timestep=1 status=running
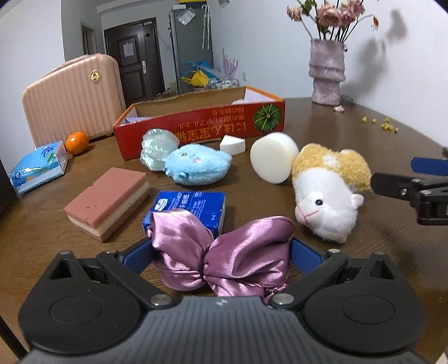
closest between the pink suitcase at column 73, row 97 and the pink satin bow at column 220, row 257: the pink satin bow
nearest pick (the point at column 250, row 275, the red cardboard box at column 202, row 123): the point at column 250, row 275
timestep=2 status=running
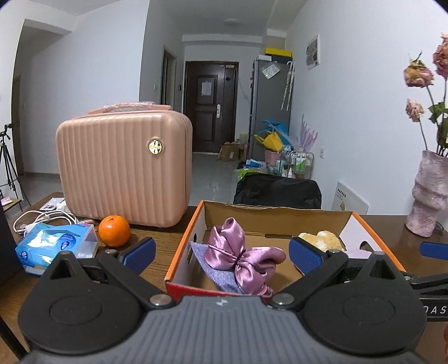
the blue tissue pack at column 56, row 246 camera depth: 244 mm
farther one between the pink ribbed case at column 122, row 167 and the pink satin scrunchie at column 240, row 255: the pink ribbed case
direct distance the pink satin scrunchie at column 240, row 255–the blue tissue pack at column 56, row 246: 287 mm
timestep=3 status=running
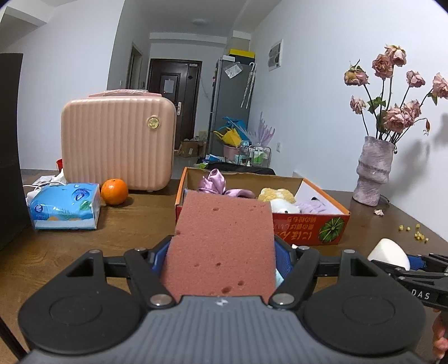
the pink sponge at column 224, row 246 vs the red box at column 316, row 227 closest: the pink sponge
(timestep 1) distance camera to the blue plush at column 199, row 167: 254 mm
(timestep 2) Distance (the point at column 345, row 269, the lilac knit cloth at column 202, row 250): 229 mm
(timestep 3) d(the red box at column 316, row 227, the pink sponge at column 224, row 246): 284 mm
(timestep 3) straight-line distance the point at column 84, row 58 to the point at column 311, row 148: 2867 mm
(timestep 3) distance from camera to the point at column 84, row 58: 1889 mm
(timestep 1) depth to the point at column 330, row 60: 535 mm
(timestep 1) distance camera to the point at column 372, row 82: 591 mm
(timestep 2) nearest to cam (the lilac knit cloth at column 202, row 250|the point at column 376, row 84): the lilac knit cloth at column 202, row 250
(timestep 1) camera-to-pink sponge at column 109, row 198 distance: 215 mm
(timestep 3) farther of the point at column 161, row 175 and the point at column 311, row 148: the point at column 311, row 148
